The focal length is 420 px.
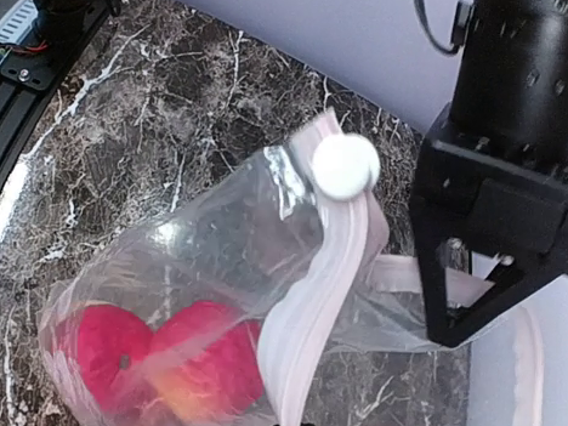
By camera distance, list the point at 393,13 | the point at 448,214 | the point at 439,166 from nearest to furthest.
the point at 439,166, the point at 448,214, the point at 393,13

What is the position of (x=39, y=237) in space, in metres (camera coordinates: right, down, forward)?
(-0.251, 0.023, 0.377)

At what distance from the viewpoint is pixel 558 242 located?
10.2cm

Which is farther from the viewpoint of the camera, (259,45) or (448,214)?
(259,45)

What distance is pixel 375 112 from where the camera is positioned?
0.718m

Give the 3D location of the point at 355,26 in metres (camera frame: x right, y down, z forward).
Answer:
(0.117, -0.313, 0.642)

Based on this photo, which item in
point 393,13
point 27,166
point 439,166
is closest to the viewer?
point 439,166

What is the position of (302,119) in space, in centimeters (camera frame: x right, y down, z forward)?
(2.8, -14.1, 61.8)

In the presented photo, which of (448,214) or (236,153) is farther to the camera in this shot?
(236,153)

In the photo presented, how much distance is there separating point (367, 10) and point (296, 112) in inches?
8.27

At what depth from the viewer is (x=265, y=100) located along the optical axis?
59.5 cm

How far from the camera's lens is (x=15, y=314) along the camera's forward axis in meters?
0.338

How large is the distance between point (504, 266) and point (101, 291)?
365mm

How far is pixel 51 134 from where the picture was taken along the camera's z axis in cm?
41.9

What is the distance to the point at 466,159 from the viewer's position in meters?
0.106

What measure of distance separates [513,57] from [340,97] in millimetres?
591

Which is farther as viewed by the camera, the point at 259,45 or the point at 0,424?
the point at 259,45

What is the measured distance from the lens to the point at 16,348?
12.90 inches

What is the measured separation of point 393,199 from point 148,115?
15.53 inches

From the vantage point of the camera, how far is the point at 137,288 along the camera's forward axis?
40.7cm

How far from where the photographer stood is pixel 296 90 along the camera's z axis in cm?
63.5

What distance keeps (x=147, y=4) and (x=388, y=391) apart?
2.165 ft

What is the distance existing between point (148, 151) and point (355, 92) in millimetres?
450
